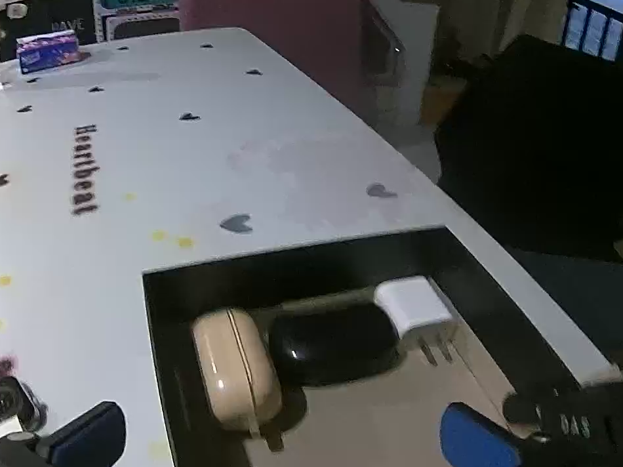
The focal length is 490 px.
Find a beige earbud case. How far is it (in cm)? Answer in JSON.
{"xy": [235, 369], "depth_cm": 24.7}
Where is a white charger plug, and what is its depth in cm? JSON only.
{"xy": [414, 307], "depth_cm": 31.0}
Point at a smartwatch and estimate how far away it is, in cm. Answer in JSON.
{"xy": [6, 405], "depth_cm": 25.4}
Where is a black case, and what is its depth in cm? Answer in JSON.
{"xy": [332, 353], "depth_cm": 28.2}
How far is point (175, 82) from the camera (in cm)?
69.6
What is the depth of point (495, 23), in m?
2.387
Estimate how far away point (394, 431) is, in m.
0.271
